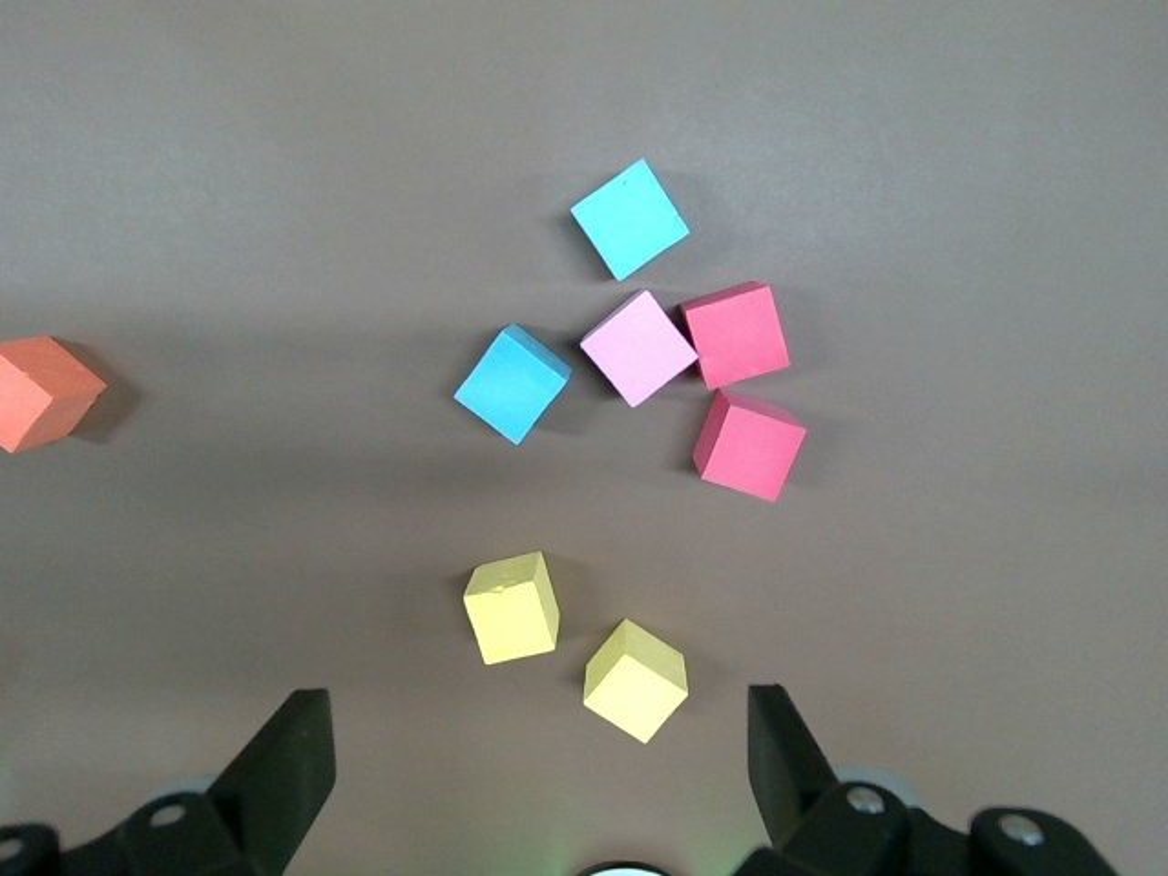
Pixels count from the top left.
> If the image were rotated 90 degrees counterclockwise, would the orange block seen at (50, 391) be below or above the yellow cube seen at (634, 679)? Return JSON.
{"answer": "below"}
> Pulling a blind down over this picture from the top, which disappears first: the yellow cube seen at (634, 679) or the pink block seen at (639, 347)? Return JSON.
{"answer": "the pink block"}
> A guess about which side of the cyan block seen at (517, 378) the orange block seen at (50, 391) is on turned out incorrect. Which side was guessed, left or right? Return JSON.
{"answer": "right"}
